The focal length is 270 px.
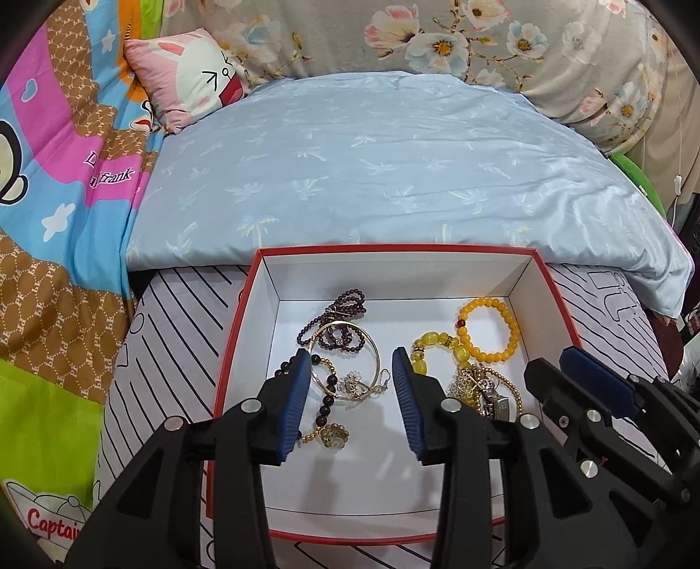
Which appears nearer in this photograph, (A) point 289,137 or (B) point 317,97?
(A) point 289,137

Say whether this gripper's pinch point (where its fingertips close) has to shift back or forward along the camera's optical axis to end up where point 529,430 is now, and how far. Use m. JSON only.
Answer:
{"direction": "back", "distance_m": 0.075}

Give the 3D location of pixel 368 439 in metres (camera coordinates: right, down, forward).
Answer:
(0.013, 0.107, 0.163)

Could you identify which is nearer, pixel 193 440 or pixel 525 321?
pixel 193 440

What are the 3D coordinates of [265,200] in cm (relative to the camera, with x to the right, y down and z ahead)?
(-9.3, -9.2, 27.5)

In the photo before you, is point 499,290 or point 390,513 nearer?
point 390,513

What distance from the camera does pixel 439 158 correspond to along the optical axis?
34.0 cm

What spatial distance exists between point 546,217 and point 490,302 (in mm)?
155

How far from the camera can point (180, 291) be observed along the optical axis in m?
0.246

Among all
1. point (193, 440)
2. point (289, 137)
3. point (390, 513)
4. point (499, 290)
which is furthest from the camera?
point (289, 137)

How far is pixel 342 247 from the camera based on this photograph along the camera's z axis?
194 millimetres

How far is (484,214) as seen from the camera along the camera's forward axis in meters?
0.256

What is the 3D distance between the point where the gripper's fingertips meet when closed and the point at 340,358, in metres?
0.076

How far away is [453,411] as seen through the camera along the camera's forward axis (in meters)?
0.068

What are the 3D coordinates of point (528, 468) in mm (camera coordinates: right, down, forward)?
(44, 45, 44)

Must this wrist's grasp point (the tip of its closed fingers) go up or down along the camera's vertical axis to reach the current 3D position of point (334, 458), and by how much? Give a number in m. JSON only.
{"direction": "down", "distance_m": 0.083}

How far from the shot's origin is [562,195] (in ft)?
0.988

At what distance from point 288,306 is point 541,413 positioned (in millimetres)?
238

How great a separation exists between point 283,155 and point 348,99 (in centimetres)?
34.9

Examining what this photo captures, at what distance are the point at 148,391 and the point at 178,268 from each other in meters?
0.146

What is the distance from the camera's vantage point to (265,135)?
40.2 cm

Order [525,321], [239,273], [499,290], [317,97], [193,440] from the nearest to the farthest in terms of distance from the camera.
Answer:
[193,440], [525,321], [499,290], [239,273], [317,97]

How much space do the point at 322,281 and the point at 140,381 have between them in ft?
0.653

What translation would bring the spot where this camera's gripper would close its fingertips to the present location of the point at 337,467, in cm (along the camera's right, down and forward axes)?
(-0.9, 8.9, 2.1)

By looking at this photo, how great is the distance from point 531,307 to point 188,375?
0.980 ft

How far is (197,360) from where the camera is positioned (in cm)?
20.0

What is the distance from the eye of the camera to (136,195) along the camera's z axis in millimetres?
292
